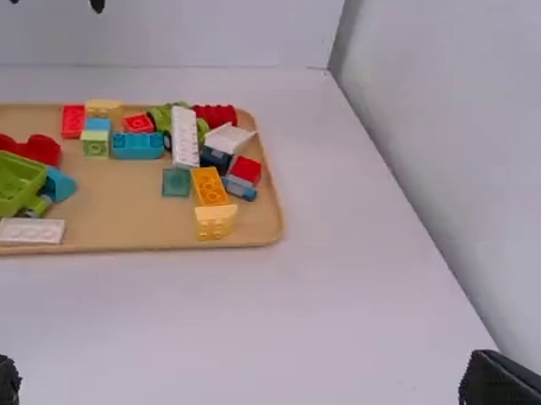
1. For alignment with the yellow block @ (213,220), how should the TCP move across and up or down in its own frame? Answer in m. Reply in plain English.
The in-plane displacement from the gripper axis to the yellow block @ (213,220) amounts to 0.032 m left and 0.159 m down.
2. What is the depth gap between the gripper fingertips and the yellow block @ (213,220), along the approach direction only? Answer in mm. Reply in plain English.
Along the tool axis, the yellow block @ (213,220) sits beyond the tool tip by 379 mm.
